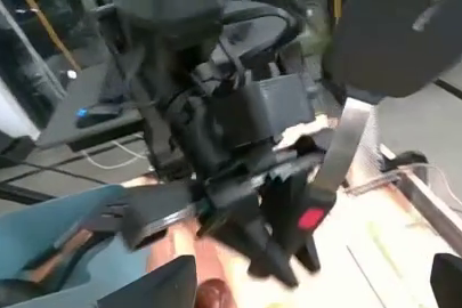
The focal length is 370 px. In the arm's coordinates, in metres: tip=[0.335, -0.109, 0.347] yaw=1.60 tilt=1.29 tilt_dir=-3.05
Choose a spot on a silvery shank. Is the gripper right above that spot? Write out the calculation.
Silvery shank: at (341, 146)
Spot straight below the gripper: below the image
Gap right in the image: about 0.018 m
Gap up in the image: about 0.123 m
Image right, in the arm's axes = (cos(yaw), sin(yaw)) = (cos(1.60), sin(1.60)) = (-0.029, 1.000)
Image up, in the arm's axes = (-sin(yaw), cos(yaw)) = (-1.000, -0.029)
Move = gap right * image right + gap up * image up = 0.018 * (-0.029, 1.000) + 0.123 * (-1.000, -0.029) = (-0.124, 0.014) m
New position = tip + move = (0.335, -0.109) + (-0.124, 0.014) = (0.211, -0.095) m
Distance to move = sqrt((-0.124)^2 + 0.014^2) = 0.125 m
Lined up (within 0.02 m)? 0.125 >= 0.02, so no
